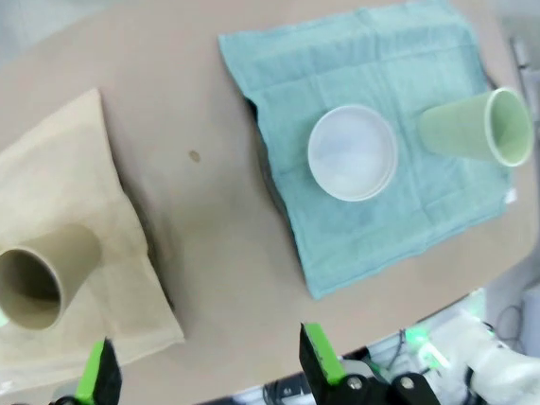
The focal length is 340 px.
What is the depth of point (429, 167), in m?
0.443
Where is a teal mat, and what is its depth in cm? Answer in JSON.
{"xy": [358, 75], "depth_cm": 41.4}
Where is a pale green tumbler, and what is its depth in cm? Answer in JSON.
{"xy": [480, 129], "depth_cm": 29.1}
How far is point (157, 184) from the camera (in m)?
0.430
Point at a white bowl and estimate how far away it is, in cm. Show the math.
Pixel: (351, 154)
Endpoints: (352, 104), (352, 202)
Apparent size = 202 − 104 = 98 px
True size ≈ 11.8 cm
Depth = focal length × true size ÷ apparent size = 340 × 11.8 ÷ 98 = 40.9 cm
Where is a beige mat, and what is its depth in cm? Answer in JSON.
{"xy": [56, 184], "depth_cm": 40.9}
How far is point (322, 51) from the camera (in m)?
0.394
